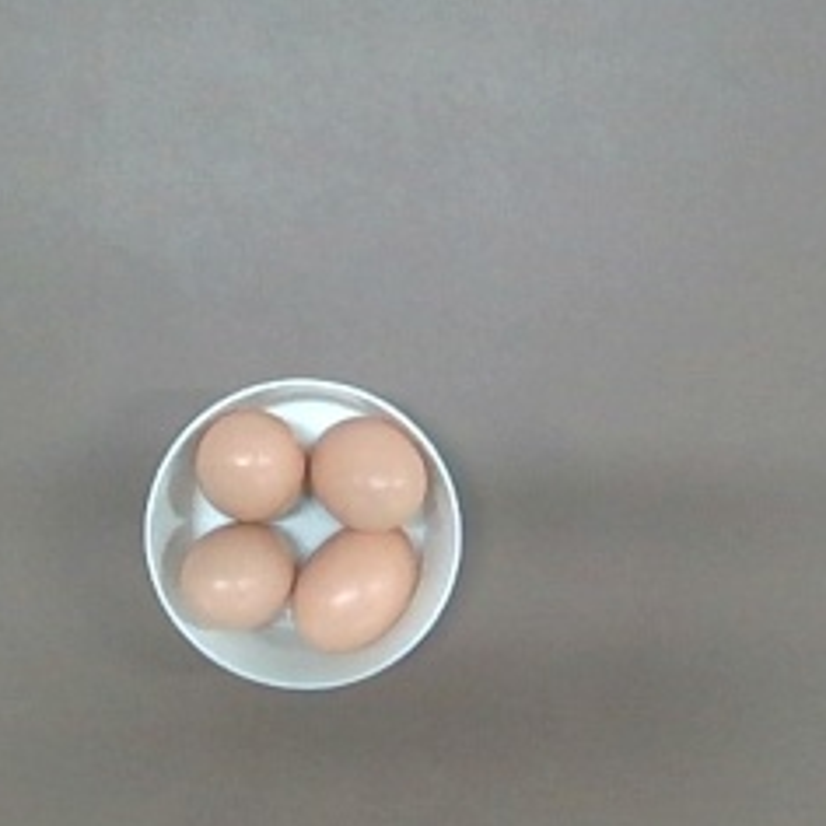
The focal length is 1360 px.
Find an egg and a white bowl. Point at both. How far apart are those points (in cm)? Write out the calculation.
Egg: pixel (355, 589), depth ~ 51.3 cm
White bowl: pixel (260, 652), depth ~ 52.1 cm
Offset across the image ~ 4.4 cm
Depth offset = 52.1 - 51.3 = 0.8 cm
Straight-line distance = sqrt(offset across the image**2 + depth offset**2) = sqrt(4.4**2 + 0.8**2) = 4.5 cm
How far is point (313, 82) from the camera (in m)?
0.529
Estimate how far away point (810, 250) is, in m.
0.538
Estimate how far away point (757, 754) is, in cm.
56.9
